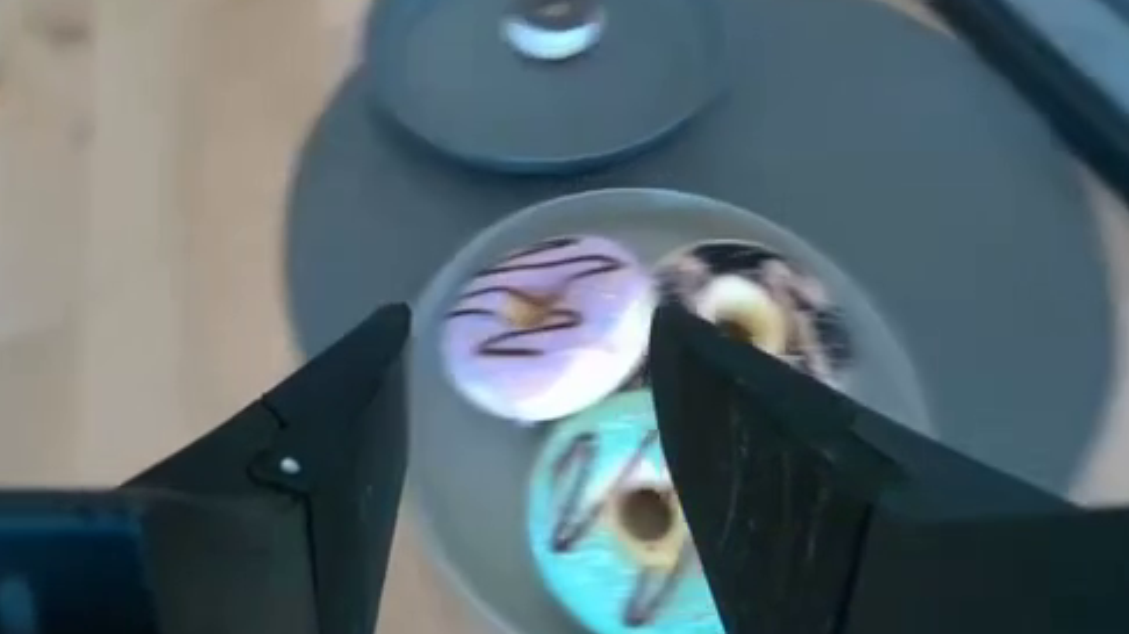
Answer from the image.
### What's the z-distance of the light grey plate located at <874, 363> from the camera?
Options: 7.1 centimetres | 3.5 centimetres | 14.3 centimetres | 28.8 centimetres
28.8 centimetres

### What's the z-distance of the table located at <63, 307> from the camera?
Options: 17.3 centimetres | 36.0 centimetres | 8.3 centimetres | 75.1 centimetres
36.0 centimetres

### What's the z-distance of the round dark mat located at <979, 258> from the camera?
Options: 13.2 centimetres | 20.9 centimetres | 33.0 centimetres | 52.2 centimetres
33.0 centimetres

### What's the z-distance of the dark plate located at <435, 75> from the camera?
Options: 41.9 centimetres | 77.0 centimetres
41.9 centimetres

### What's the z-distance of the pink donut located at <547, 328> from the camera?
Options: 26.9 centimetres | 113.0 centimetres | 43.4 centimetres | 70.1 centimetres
26.9 centimetres

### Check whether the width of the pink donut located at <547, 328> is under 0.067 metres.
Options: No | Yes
No

